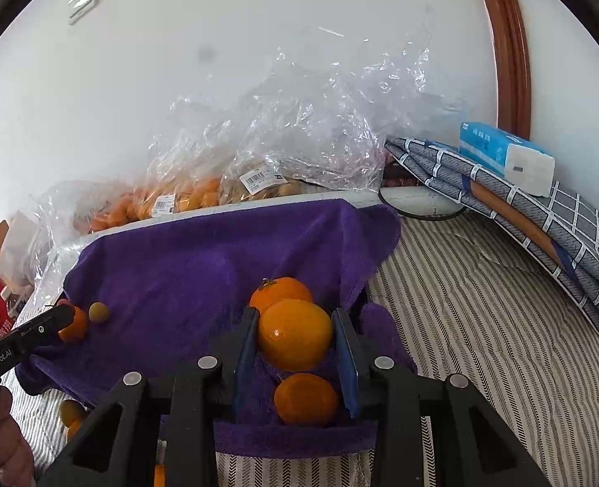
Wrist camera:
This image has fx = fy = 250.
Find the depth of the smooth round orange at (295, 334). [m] Estimated at 0.10 metres.
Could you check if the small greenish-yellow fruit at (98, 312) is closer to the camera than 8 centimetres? no
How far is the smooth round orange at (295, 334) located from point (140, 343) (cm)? It comes to 16 centimetres.
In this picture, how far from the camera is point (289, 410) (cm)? Point (289, 410) sits about 10 centimetres away.
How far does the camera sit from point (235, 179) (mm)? The depth is 319 millimetres.
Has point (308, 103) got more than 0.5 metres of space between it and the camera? no
